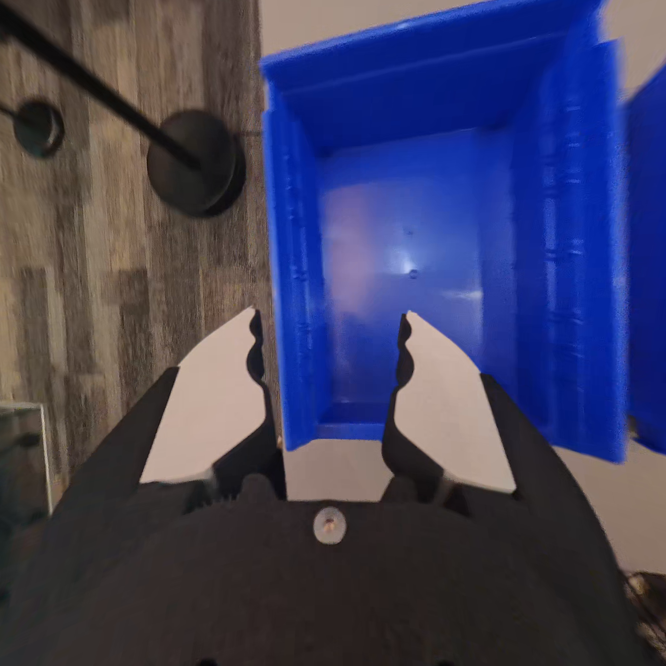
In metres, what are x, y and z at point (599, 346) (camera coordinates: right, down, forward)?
(0.167, 0.009, 0.175)

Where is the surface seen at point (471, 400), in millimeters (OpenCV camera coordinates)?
(40, 19, 80)

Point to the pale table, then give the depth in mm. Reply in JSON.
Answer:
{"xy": [335, 468], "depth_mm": 310}

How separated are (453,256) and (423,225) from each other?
42 millimetres

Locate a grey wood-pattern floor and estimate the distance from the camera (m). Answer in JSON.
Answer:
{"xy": [108, 288], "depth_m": 1.240}

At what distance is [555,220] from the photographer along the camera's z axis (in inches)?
7.98

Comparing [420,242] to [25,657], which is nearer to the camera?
[25,657]

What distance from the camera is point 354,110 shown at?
232mm

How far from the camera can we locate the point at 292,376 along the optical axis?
218 mm

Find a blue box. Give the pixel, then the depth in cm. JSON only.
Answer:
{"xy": [583, 252], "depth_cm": 18.0}

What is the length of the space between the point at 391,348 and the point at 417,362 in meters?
0.194

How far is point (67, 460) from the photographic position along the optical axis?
1.347m

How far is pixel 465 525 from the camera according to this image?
0.163ft

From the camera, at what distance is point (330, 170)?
0.940ft

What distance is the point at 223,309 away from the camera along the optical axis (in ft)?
3.766

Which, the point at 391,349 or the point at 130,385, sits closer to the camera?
the point at 391,349

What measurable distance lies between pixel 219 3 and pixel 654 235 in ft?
5.231

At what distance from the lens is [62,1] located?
1.178 metres

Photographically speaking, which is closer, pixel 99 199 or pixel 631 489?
pixel 631 489

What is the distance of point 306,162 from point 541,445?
281 mm
